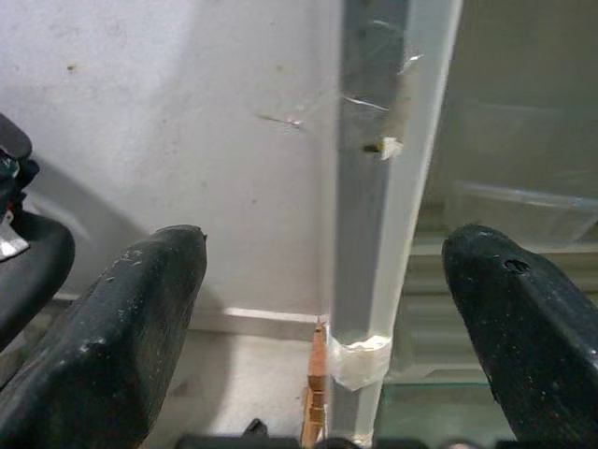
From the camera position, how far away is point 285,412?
0.824 meters

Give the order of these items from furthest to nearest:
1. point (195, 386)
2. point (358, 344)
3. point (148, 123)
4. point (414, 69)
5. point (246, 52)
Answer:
point (195, 386), point (148, 123), point (246, 52), point (358, 344), point (414, 69)

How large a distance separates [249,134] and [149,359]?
58.5 centimetres

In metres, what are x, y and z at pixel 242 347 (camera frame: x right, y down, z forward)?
(-0.145, 0.296, 0.929)

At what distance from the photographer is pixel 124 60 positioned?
57.1 centimetres

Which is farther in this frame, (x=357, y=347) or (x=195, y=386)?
(x=195, y=386)

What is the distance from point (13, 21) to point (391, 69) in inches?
26.73

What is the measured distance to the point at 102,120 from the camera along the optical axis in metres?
0.642

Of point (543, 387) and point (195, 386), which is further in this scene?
point (195, 386)

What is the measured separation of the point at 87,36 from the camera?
0.554 metres

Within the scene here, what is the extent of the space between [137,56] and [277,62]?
8.36 inches

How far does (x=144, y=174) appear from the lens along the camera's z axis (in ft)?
2.308

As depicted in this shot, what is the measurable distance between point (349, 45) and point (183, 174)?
63.2 centimetres

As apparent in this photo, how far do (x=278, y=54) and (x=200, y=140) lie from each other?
0.202 meters

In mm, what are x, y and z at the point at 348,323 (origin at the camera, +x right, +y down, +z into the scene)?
(24, 48, 190)

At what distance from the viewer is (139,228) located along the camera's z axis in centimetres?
79.3

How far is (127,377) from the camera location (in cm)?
6.1

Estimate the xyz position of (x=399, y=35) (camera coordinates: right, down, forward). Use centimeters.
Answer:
(2.7, -5.3, 10.5)

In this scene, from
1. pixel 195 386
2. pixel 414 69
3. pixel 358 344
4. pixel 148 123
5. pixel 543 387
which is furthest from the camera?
pixel 195 386

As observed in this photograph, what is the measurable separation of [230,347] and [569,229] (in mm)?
803

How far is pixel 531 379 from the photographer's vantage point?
0.068m

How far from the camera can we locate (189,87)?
1.921 feet

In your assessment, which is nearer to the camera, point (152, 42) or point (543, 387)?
point (543, 387)
